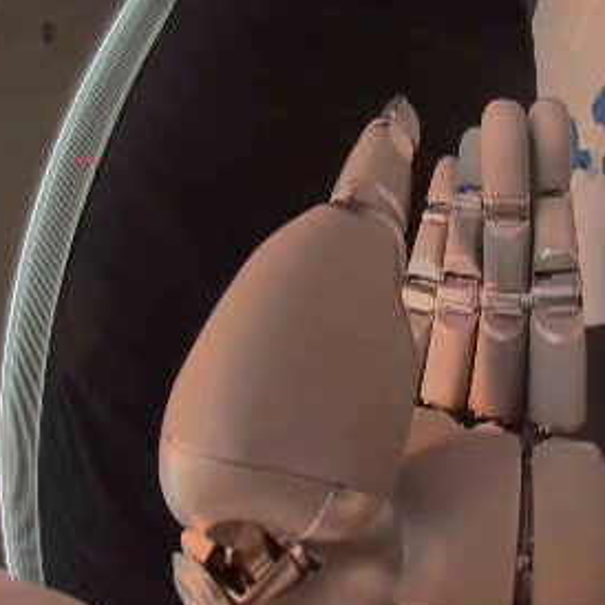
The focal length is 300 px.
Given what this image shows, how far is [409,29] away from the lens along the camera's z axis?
0.683 meters

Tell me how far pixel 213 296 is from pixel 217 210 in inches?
8.88

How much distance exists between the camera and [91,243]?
1.358 meters

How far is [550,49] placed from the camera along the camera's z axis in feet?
0.673

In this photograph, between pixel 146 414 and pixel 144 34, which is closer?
pixel 146 414

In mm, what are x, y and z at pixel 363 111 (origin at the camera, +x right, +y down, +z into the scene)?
(158, -415, 730)

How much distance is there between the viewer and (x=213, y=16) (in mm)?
1159

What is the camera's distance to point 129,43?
1.356 m

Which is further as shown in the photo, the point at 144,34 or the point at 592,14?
the point at 144,34

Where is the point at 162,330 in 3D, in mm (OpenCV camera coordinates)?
(-494, 91, 1023)

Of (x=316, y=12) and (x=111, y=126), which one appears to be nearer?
(x=316, y=12)

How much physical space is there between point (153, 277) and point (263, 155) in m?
0.561

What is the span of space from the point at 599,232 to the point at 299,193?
28.88 inches

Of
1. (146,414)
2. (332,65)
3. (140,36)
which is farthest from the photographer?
(140,36)

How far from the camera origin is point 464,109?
23.54 inches

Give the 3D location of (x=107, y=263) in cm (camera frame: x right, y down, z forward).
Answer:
(-90.4, -10.2, 124.9)

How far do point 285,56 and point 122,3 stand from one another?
1.281 meters

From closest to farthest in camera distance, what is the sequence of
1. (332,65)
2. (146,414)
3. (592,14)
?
1. (592,14)
2. (332,65)
3. (146,414)

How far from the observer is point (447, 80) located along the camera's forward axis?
2.039 ft

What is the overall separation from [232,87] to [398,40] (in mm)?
626

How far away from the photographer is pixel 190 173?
1035 millimetres

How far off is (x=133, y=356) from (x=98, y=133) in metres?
1.109

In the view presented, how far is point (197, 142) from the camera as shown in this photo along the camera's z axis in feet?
3.426
